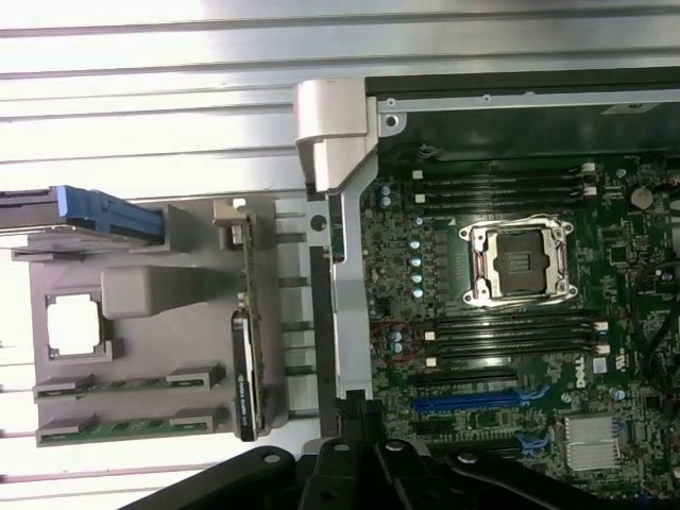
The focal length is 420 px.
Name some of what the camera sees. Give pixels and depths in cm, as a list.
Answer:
- dark label (243, 393): 29.6 cm

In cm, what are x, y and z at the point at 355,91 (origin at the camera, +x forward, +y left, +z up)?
(21.2, -0.8, 8.5)

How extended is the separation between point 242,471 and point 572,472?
0.38 metres

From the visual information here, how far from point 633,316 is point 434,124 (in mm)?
260

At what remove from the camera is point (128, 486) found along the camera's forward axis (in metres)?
0.37

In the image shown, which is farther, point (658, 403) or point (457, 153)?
point (658, 403)

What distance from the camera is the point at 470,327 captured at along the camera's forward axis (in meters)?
0.36

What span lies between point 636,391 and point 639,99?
0.883 ft

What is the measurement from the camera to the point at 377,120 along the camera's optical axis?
8.51 inches

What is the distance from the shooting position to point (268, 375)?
0.37 m

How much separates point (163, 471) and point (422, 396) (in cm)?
24.0

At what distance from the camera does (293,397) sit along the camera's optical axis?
376 mm

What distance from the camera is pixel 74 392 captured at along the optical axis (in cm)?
34.3

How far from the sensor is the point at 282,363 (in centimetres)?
37.4

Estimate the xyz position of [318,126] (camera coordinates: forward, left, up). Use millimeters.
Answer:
(213, 11, 68)

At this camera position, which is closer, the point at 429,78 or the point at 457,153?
the point at 429,78

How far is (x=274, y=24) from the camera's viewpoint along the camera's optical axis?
0.39 metres

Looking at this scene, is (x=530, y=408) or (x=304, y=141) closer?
(x=304, y=141)
